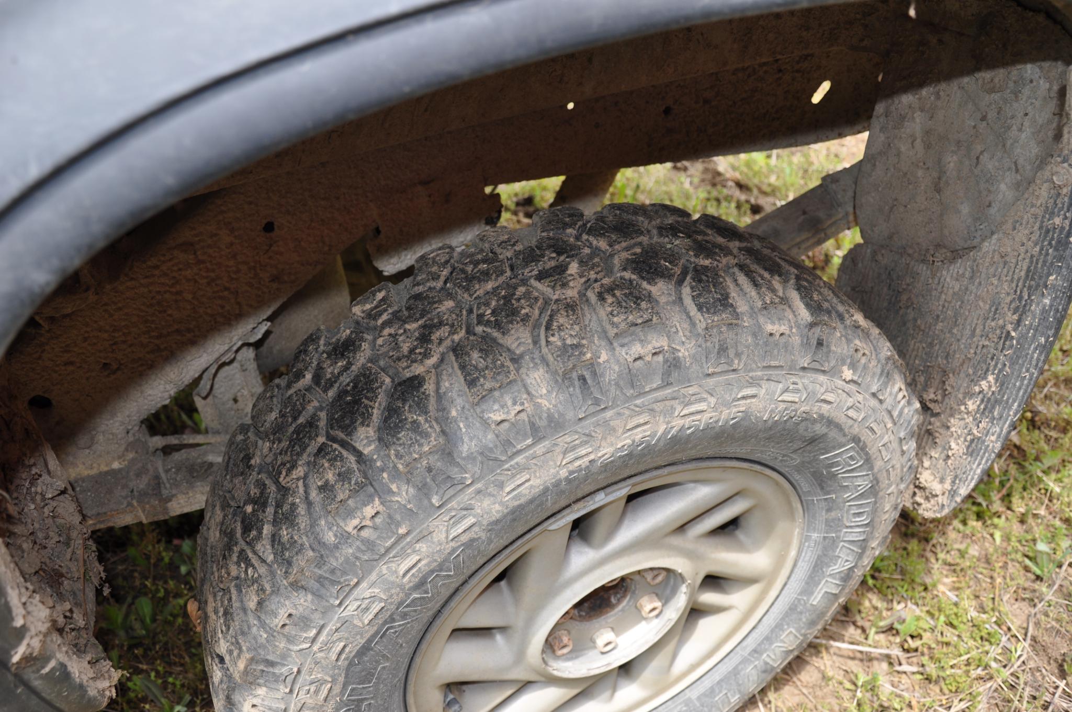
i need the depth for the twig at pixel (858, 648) Its depth is about 1.296 metres.
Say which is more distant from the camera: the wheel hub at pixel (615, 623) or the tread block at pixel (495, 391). The wheel hub sits farther back.
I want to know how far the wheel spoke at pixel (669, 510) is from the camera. About 0.968 metres.
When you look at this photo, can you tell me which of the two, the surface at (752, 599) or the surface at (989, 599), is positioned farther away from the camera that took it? I think the surface at (989, 599).
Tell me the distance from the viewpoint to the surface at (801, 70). Looks like 1.089 metres.
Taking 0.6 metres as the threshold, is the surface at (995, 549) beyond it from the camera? yes
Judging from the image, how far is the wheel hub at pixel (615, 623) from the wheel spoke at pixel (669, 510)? Roughly 0.155 metres in a straight line.
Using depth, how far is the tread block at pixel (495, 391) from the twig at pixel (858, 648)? Somewhere around 0.703 metres.
